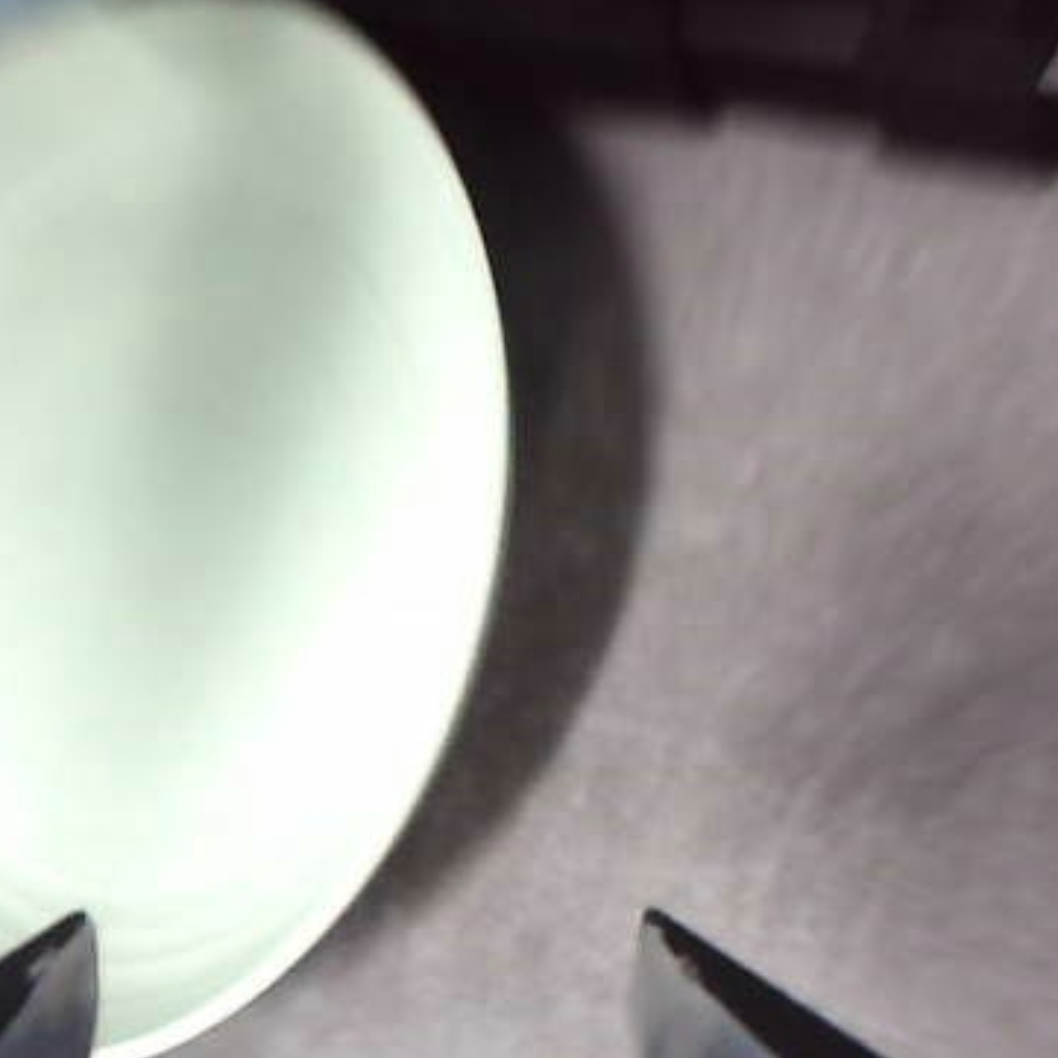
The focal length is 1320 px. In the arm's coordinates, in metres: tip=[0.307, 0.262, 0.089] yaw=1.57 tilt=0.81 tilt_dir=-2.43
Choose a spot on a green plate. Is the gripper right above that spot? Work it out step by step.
Green plate: at (145, 520)
Where the gripper would land: (664, 958)
Gap right in the picture: about -0.105 m
Gap up in the picture: about 0.086 m
Picture right, in the arm's axes = (cos(yaw), sin(yaw)) = (cos(1.57), sin(1.57)) = (0.001, 1.000)
Picture up, in the arm's axes = (-sin(yaw), cos(yaw)) = (-1.000, 0.001)
Move = gap right * picture right + gap up * picture up = -0.105 * (0.001, 1.000) + 0.086 * (-1.000, 0.001) = (-0.086, -0.105) m
Target = tip + move = (0.307, 0.262) + (-0.086, -0.105) = (0.221, 0.157) m
Distance to move = sqrt((-0.086)^2 + (-0.105)^2) = 0.136 m
Lined up (within 0.02 m)? 0.136 >= 0.02, so no
